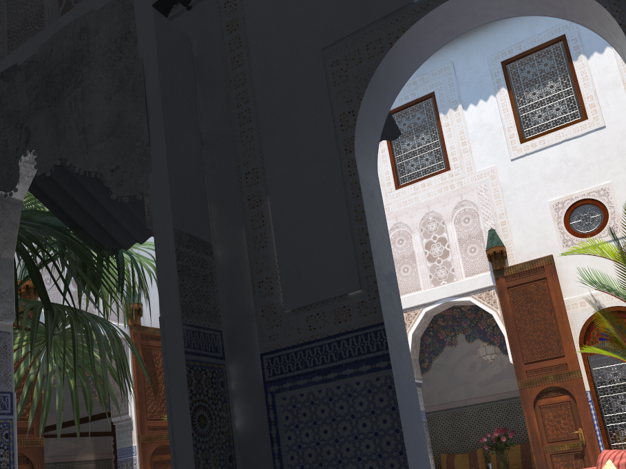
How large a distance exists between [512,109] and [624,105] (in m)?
1.04

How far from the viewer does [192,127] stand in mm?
2127

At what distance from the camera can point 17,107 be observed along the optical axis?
226 cm

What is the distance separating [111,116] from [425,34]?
0.98 meters

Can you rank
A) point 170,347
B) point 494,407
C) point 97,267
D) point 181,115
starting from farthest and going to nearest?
point 494,407 → point 97,267 → point 181,115 → point 170,347

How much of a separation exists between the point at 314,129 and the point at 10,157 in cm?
112

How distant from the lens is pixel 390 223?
6917 mm

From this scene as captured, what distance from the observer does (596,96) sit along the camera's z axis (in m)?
6.17

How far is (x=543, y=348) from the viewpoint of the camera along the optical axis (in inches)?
223

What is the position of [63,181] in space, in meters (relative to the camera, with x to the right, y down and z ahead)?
(-1.22, -0.25, 3.02)

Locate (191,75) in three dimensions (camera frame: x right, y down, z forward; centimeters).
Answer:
(-43, -55, 223)

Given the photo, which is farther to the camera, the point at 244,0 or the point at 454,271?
the point at 454,271

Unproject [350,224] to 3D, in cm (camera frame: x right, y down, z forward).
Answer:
(11, -3, 176)

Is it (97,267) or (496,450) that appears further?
(496,450)

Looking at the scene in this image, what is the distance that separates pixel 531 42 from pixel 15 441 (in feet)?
20.4

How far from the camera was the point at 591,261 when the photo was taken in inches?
226

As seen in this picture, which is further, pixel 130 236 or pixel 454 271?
pixel 454 271

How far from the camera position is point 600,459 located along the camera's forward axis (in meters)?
4.54

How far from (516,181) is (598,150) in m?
0.77

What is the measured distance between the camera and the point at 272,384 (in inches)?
68.9

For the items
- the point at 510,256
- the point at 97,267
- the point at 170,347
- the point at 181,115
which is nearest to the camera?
the point at 170,347

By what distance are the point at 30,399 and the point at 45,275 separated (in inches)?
47.2

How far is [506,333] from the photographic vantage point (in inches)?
231
